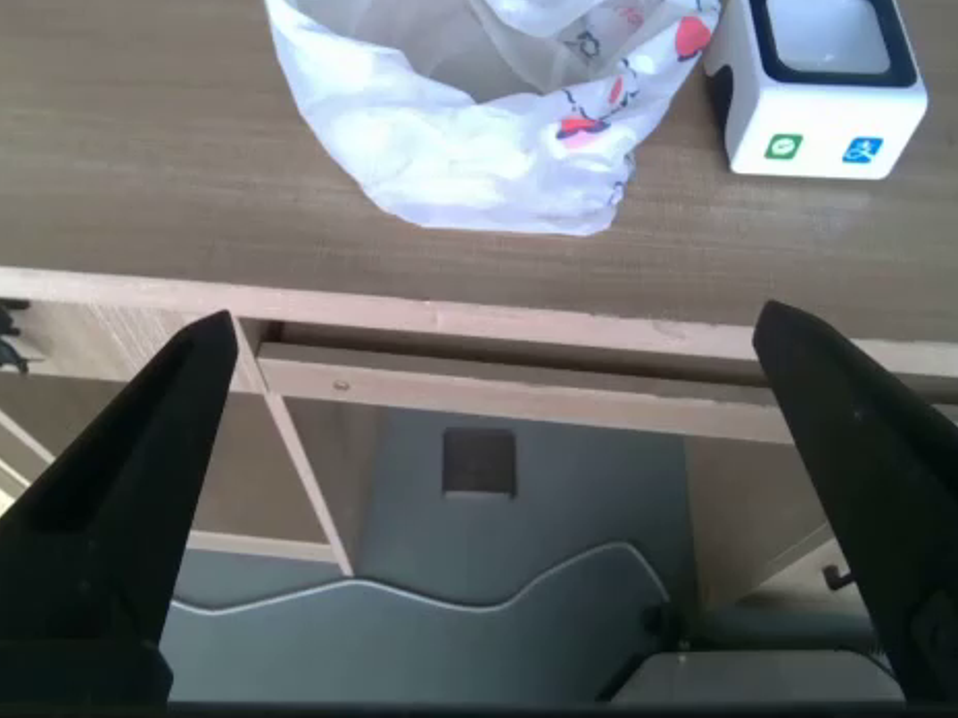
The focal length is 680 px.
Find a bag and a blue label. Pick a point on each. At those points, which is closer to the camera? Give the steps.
Bag: at (477, 131), depth ≈ 32.9 cm
Blue label: at (864, 149), depth ≈ 39.6 cm
Depths: 32.9 < 39.6
Answer: bag
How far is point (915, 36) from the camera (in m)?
0.511
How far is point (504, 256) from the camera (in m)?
0.380
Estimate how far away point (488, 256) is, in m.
0.380
